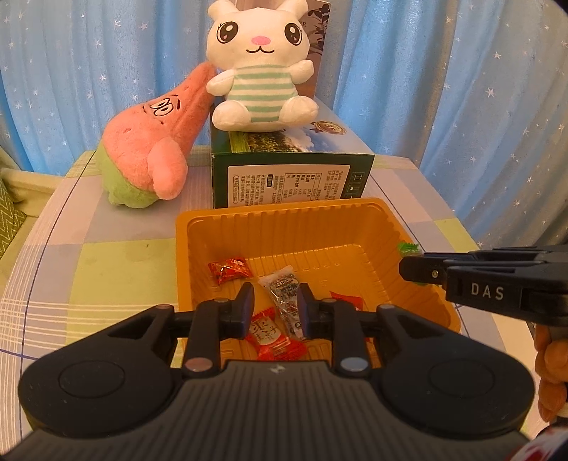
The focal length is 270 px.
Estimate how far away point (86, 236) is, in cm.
31.8
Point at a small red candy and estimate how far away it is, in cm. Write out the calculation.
Location: (230, 270)
Opposite edges: (212, 274), (248, 266)
Size in the image = sqrt((248 - 212)^2 + (274 - 266)^2) = 37 px
Actual size ≈ 4.4 cm
Distance = focal length * actual size / size in the image = 270 * 4.4 / 37 = 32.1 cm
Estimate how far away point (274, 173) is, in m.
0.306
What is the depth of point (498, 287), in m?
0.079
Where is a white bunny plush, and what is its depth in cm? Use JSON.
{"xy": [259, 71], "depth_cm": 25.4}
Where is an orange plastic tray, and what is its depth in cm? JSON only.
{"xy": [270, 220], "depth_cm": 31.6}
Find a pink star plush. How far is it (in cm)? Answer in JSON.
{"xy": [156, 142], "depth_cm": 32.0}
